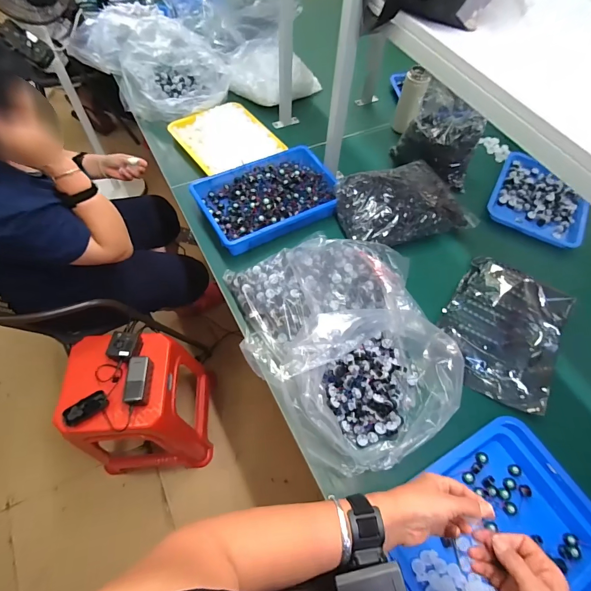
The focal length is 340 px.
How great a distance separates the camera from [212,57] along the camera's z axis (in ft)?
3.797

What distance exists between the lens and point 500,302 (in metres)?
0.800

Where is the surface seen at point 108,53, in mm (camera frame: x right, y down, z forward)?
(-686, -877, 1351)

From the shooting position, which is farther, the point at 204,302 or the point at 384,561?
the point at 204,302

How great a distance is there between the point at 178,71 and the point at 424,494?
1484 mm

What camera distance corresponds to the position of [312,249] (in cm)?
83.1

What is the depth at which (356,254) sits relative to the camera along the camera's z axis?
2.589ft

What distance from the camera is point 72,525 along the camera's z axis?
1181 millimetres

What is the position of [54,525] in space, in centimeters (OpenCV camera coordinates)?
(-86.6, 83.3, 117.3)

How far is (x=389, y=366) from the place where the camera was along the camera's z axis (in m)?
0.660

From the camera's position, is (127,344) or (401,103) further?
(401,103)

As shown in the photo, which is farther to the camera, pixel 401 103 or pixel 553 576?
pixel 401 103

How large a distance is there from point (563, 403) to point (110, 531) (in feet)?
4.900

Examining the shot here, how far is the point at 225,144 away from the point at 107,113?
173.4cm

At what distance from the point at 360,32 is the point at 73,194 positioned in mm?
711

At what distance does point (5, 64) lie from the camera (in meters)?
0.700

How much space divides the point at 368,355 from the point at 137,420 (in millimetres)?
670

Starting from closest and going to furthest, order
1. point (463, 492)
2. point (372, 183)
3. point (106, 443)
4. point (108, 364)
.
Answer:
1. point (463, 492)
2. point (372, 183)
3. point (108, 364)
4. point (106, 443)

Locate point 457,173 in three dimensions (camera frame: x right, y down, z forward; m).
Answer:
(0.470, -0.346, 1.012)

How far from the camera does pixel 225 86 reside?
47.16 inches

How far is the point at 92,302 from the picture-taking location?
1032mm

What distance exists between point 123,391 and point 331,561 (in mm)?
810

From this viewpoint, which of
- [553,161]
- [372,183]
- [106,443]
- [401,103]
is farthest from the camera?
[106,443]
